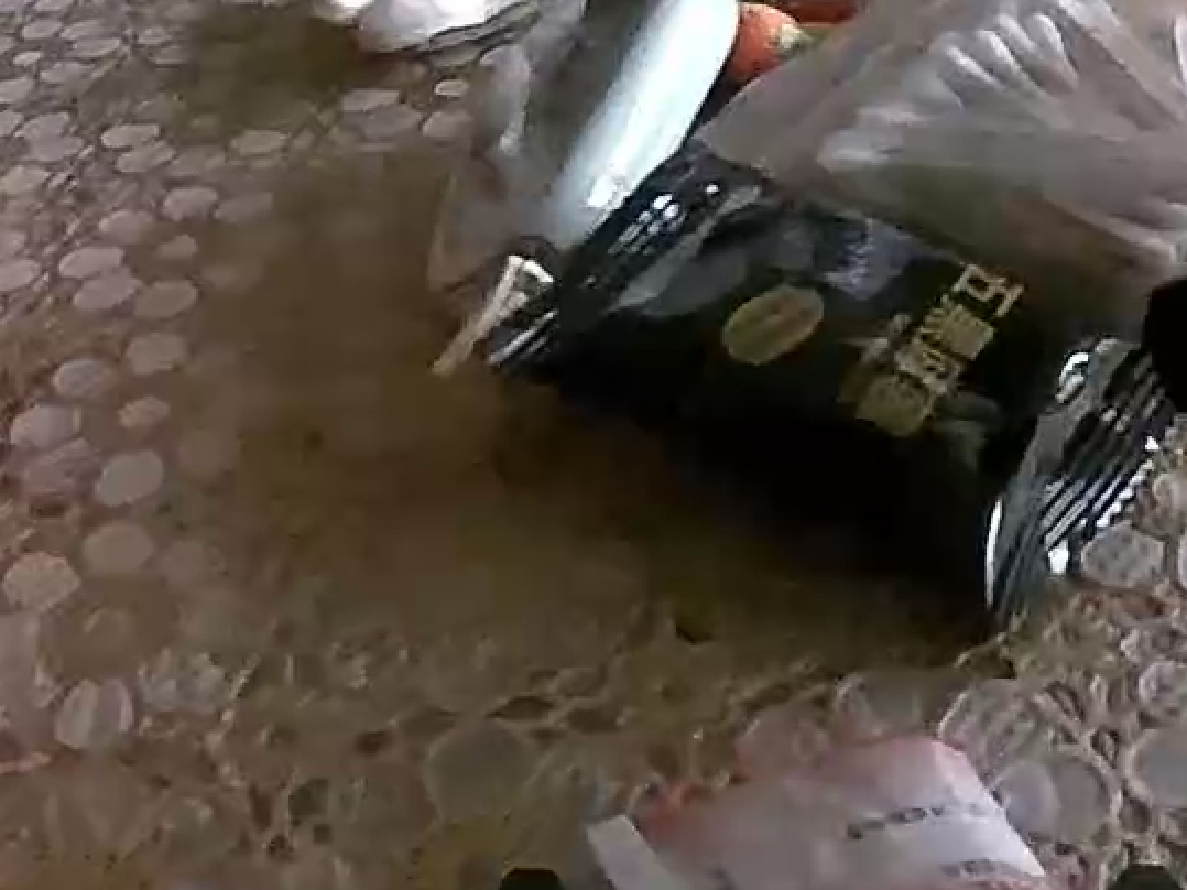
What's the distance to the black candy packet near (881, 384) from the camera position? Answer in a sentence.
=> In camera coordinates, the black candy packet near (881, 384) has a depth of 8.0 in.
